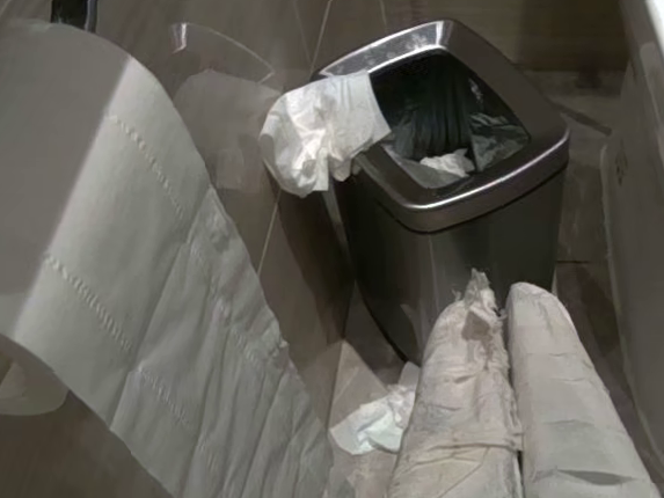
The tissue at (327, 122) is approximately 4.2 inches in width.
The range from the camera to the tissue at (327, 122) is 26.4 inches.
